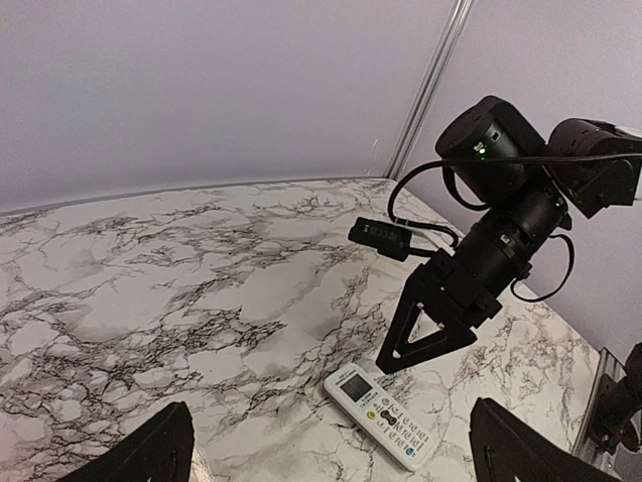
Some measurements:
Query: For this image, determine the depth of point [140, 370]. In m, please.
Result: It's 0.283 m away.
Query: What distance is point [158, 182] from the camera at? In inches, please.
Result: Its depth is about 22.0 in.
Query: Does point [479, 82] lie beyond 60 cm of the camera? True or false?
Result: True
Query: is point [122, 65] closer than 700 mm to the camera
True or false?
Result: True
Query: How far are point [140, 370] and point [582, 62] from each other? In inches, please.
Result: I get 36.5 in.
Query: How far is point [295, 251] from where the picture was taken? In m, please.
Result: 0.516 m.
